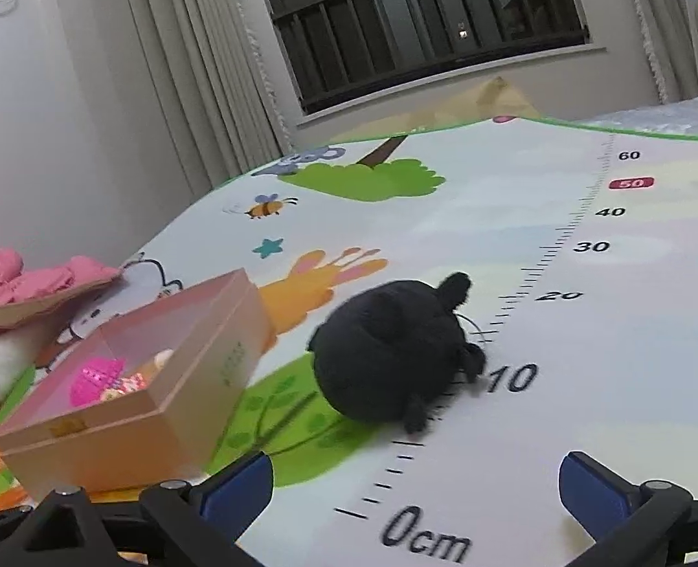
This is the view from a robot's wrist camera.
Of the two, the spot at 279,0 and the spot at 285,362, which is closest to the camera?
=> The spot at 285,362
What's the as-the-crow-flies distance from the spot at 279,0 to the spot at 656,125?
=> Around 73.3in
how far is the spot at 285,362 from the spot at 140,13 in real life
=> Around 91.6in
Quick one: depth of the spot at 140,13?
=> Around 76.5in
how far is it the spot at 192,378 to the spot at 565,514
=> Around 9.1in
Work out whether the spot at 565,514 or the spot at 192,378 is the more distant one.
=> The spot at 192,378
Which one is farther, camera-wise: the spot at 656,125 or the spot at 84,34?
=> The spot at 84,34
